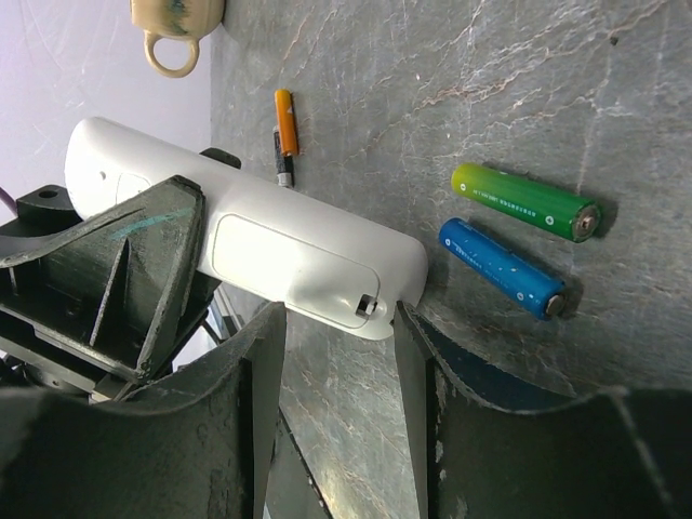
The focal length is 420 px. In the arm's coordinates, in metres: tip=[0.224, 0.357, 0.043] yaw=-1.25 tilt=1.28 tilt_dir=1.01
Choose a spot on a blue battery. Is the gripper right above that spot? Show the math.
Blue battery: at (536, 291)
Where the gripper would land: (337, 311)
Error right in the image ~ 0.063 m
Error up in the image ~ 0.012 m
Image right, in the arm's axes = (cos(yaw), sin(yaw)) = (cos(-1.25), sin(-1.25)) = (0.315, -0.949)
Image up, in the arm's axes = (-sin(yaw), cos(yaw)) = (0.949, 0.315)
Move = error right * image right + error up * image up = 0.063 * (0.315, -0.949) + 0.012 * (0.949, 0.315) = (0.031, -0.056) m
Goal = tip + move = (0.224, 0.357) + (0.031, -0.056) = (0.255, 0.301) m
Length of the move = sqrt(0.031**2 + (-0.056)**2) = 0.064 m
Lined up (within 0.02 m)? 0.064 >= 0.02, so no
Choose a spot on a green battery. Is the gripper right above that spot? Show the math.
Green battery: at (568, 215)
Where the gripper would land: (337, 311)
Error right in the image ~ 0.072 m
Error up in the image ~ 0.030 m
Image right, in the arm's axes = (cos(yaw), sin(yaw)) = (cos(-1.25), sin(-1.25)) = (0.315, -0.949)
Image up, in the arm's axes = (-sin(yaw), cos(yaw)) = (0.949, 0.315)
Move = error right * image right + error up * image up = 0.072 * (0.315, -0.949) + 0.030 * (0.949, 0.315) = (0.051, -0.059) m
Goal = tip + move = (0.224, 0.357) + (0.051, -0.059) = (0.275, 0.298) m
Length of the move = sqrt(0.051**2 + (-0.059)**2) = 0.078 m
Lined up (within 0.02 m)? 0.078 >= 0.02, so no
